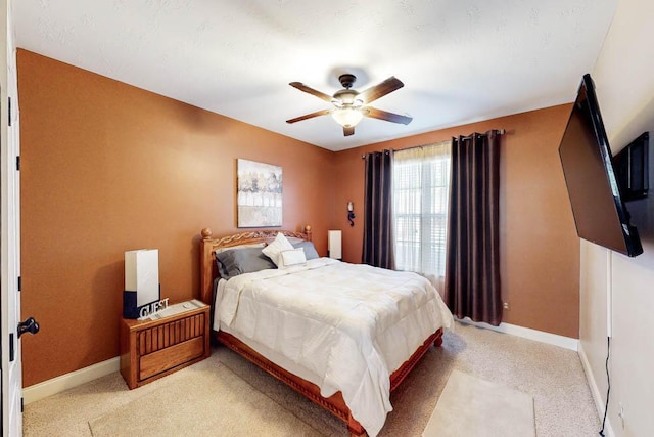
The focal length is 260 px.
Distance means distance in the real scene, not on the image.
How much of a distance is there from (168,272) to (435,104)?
348 cm

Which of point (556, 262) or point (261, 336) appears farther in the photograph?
point (556, 262)

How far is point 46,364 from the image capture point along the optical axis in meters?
2.07

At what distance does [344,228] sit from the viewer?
4770 millimetres

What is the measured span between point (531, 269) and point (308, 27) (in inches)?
134

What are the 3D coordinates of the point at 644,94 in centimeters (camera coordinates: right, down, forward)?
(148, -58, 119)

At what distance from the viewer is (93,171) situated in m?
2.30

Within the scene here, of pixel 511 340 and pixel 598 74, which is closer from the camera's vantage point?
pixel 598 74

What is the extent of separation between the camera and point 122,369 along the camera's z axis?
7.66ft

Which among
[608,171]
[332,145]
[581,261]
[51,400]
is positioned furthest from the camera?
[332,145]

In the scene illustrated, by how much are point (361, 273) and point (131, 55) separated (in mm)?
2905

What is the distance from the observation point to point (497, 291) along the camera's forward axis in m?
3.15

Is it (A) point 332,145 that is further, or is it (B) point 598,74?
(A) point 332,145

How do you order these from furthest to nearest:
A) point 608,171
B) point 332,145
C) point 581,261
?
point 332,145 > point 581,261 > point 608,171

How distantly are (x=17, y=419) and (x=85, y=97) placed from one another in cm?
236

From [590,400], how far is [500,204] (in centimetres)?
201

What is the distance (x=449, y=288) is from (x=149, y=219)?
3.70 metres

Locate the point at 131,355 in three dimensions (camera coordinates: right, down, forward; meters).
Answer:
(-1.62, 1.13, 2.12)

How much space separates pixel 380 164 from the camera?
420cm

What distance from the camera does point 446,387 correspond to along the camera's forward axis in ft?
7.12

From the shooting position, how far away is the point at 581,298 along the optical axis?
8.64 ft

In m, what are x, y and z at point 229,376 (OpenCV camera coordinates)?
(-0.89, 1.44, 2.34)

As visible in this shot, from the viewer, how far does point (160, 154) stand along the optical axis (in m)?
2.71
